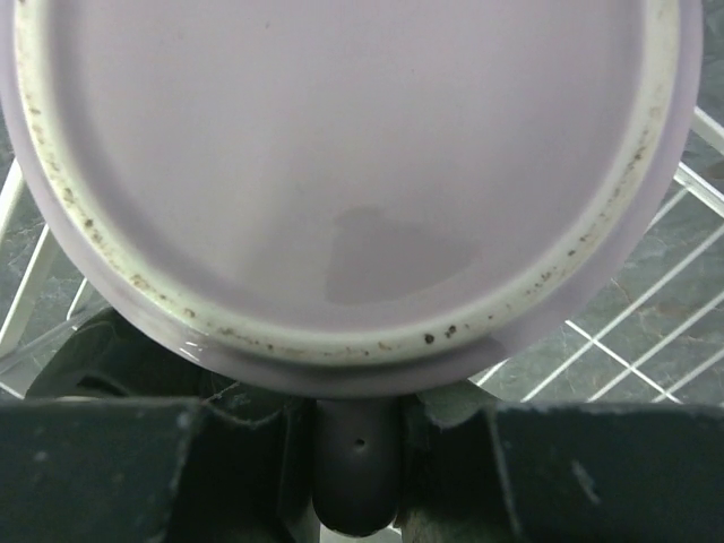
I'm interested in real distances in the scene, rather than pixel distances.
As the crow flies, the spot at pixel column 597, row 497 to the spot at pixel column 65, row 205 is 77 millimeters.
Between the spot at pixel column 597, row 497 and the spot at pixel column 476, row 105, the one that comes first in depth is the spot at pixel column 597, row 497.
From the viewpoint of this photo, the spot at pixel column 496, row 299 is 68 millimeters away.
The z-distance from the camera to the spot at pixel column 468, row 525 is 53 millimeters.
